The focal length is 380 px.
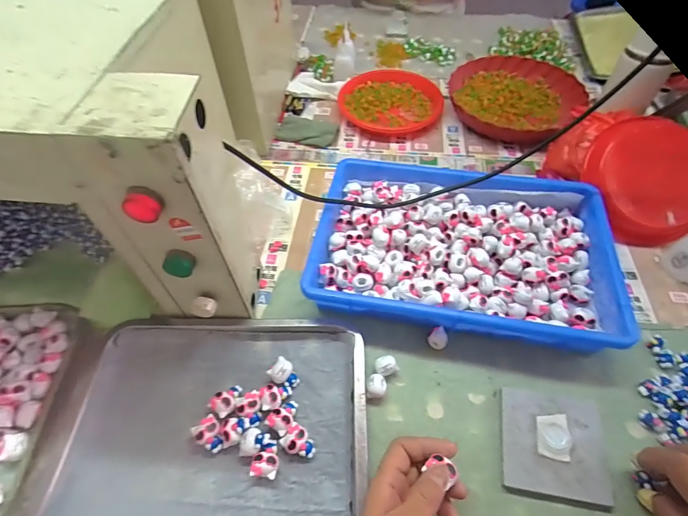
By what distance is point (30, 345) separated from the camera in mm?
448

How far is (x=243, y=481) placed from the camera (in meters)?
0.375

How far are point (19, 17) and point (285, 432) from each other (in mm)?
485

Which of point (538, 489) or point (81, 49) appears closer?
point (81, 49)

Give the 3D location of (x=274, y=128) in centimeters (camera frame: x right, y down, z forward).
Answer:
(-13.0, -24.1, 70.0)

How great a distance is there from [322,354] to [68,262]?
14.84 inches

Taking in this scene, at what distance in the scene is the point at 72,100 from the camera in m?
0.279

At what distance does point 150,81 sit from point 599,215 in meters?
0.523

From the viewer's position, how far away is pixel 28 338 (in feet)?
1.481

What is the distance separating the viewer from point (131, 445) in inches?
15.35

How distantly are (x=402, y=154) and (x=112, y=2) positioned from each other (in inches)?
17.48

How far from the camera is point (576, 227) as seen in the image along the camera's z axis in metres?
0.505

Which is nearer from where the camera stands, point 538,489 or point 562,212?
point 538,489

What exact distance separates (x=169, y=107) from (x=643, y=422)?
52.6cm

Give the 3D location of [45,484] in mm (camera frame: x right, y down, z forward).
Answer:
(-292, 221, 368)

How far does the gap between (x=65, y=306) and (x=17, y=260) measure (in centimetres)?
11.9

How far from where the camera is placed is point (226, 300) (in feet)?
1.445

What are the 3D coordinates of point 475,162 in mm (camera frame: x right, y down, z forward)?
(223, -162, 639)

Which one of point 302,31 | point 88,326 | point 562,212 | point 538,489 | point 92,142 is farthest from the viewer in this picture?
point 302,31

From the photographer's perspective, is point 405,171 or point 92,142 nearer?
point 92,142

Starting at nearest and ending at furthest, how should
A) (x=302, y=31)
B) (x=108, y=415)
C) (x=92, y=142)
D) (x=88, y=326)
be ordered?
(x=92, y=142), (x=108, y=415), (x=88, y=326), (x=302, y=31)

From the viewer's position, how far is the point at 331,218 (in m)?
0.520

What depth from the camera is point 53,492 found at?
362 mm
